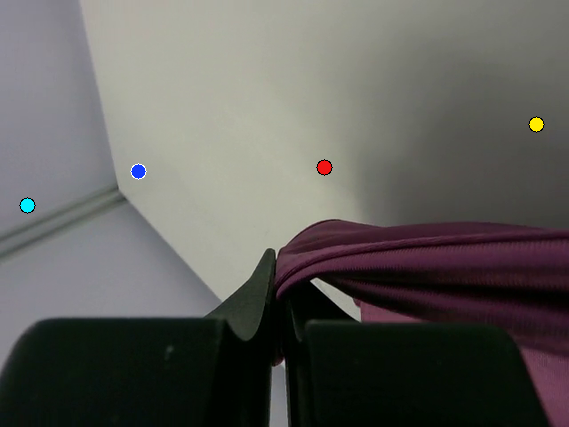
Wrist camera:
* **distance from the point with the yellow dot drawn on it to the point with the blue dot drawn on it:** 45.9 cm
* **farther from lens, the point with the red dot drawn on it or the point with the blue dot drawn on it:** The point with the blue dot drawn on it
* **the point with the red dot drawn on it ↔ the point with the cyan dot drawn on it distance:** 48.0 cm
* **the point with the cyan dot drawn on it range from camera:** 49.9 cm
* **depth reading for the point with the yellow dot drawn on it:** 14.1 cm
